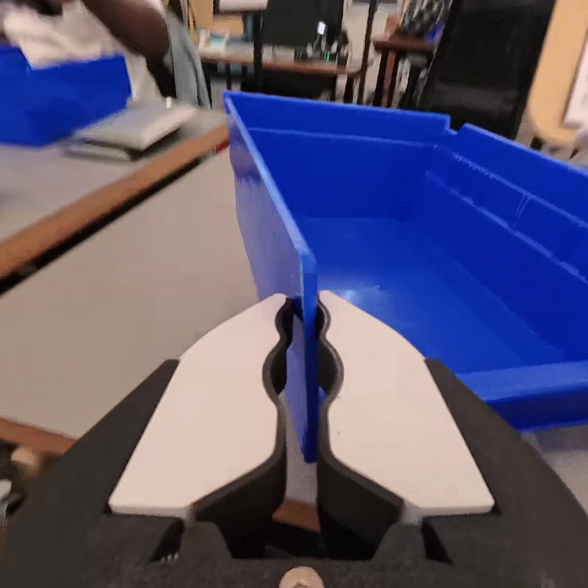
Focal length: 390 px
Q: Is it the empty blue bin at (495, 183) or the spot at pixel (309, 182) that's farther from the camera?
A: It's the spot at pixel (309, 182).
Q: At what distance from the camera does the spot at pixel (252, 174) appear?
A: Roughly 0.204 m from the viewpoint.
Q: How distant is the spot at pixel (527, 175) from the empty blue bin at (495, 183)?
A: They're about 0.027 m apart.
